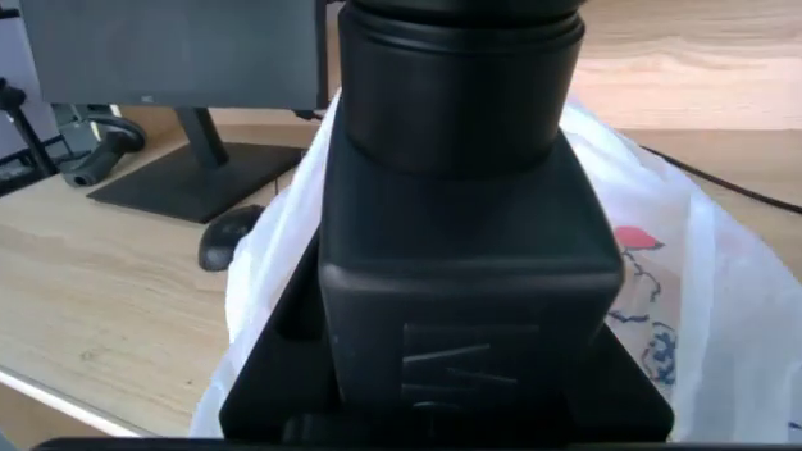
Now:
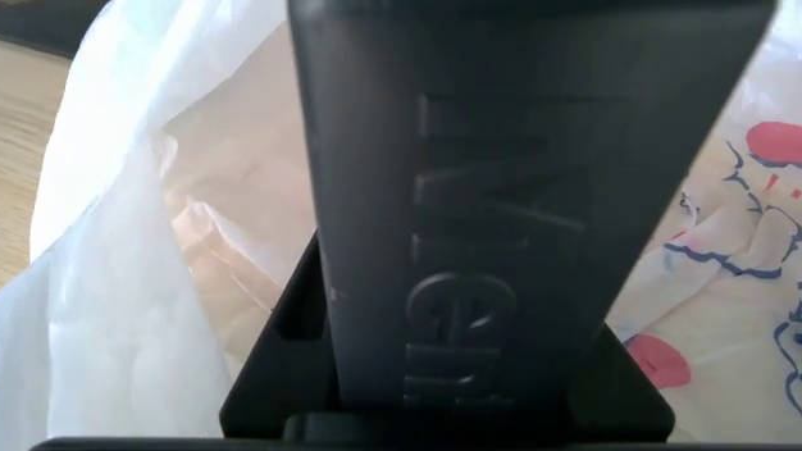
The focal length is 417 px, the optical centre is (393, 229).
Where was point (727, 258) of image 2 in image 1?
[617, 312]
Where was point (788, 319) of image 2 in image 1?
[652, 347]
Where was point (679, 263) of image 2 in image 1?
hidden
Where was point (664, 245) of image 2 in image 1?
hidden
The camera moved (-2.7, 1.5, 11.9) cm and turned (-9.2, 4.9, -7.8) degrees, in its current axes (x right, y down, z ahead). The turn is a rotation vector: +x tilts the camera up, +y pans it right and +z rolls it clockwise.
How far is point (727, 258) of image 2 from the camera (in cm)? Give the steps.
In image 1: (617, 312)
Lens distortion: small
Without the rotation = (617, 312) rotated by (9.2, -4.9, 7.8) degrees = (561, 268)
Shift in x = 561 − 727 = -166 px
Pixels from centre = 561 − 393 = 168 px
Depth = (focal length × move right − pixels from centre × move ahead) / shift = (417 × (-2.7) − 168 × 11.9) / (-166) = (-1125.9 − 1999.2) / (-166) = -3125.1 / (-166) = 18.8 cm
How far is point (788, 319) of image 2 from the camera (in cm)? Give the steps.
In image 1: (652, 347)
Lens distortion: small
Without the rotation = (652, 347) rotated by (9.2, -4.9, 7.8) degrees = (585, 302)
Shift in x = 585 − 788 = -203 px
Pixels from centre = 585 − 393 = 192 px
Depth = (focal length × move right − pixels from centre × move ahead) / shift = (417 × (-2.7) − 192 × 11.9) / (-203) = (-1125.9 − 2284.8) / (-203) = -3410.7 / (-203) = 16.8 cm
